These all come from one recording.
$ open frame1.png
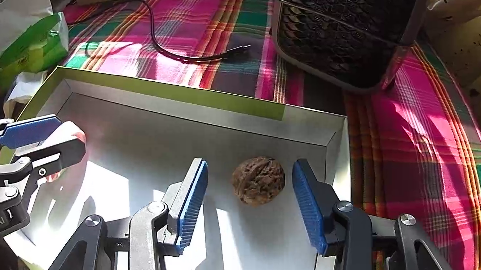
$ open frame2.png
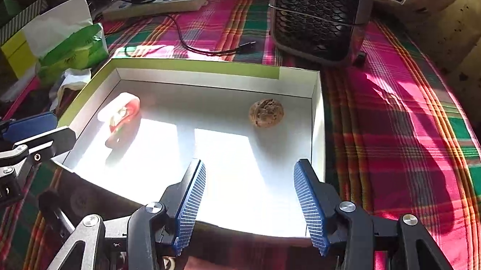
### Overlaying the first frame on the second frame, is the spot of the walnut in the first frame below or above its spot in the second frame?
below

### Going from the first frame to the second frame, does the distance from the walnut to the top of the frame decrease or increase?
decrease

